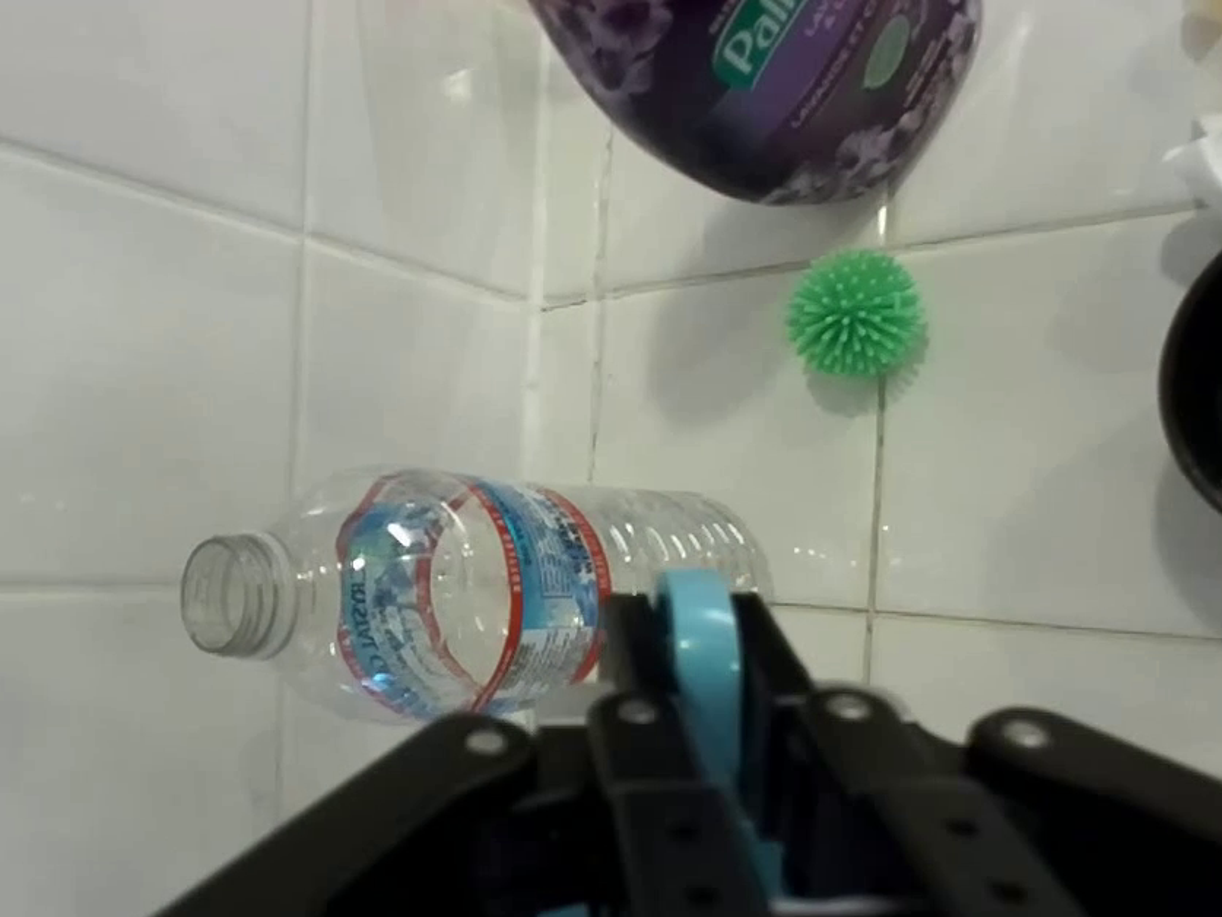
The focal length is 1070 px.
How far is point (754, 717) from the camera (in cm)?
14.2
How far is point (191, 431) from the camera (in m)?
0.32
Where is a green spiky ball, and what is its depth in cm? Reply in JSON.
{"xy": [857, 311], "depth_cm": 31.0}
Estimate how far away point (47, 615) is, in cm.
28.7
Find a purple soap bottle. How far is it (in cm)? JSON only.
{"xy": [778, 92], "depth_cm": 27.7}
